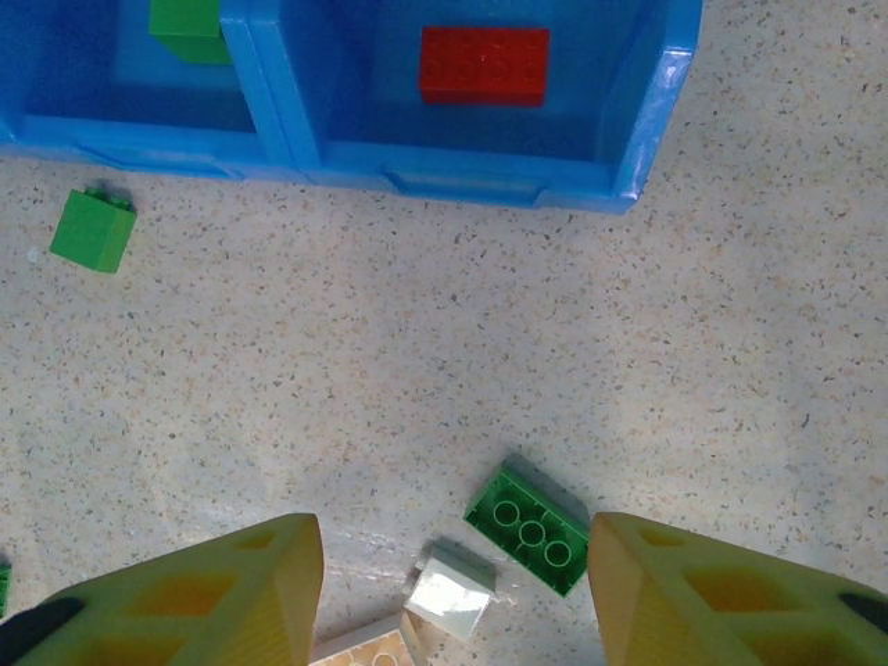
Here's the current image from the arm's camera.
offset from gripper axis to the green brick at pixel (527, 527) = 1.6 in to the right, 5.3 in down.
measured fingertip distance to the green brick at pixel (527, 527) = 7.7 in.
